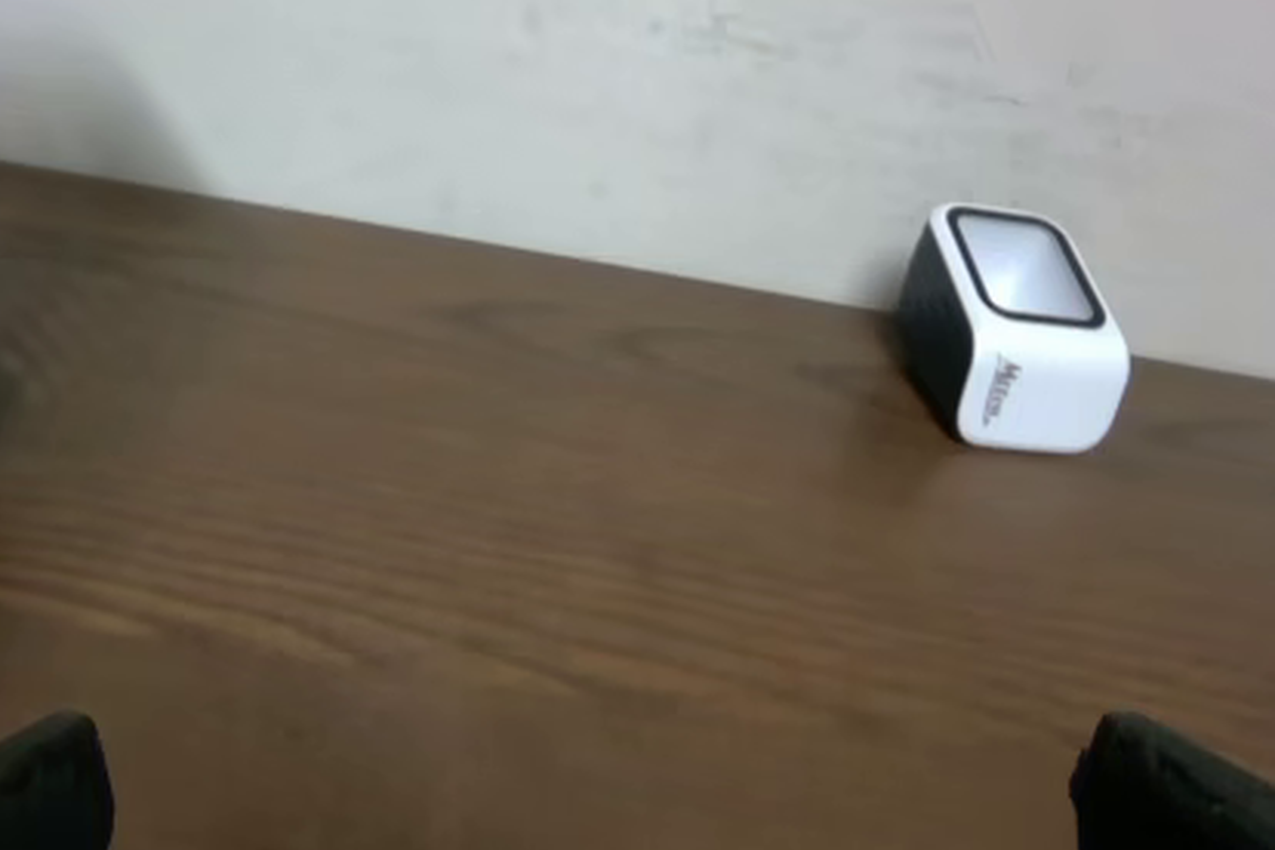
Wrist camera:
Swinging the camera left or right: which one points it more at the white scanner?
right
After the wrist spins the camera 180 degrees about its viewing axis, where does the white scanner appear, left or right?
left
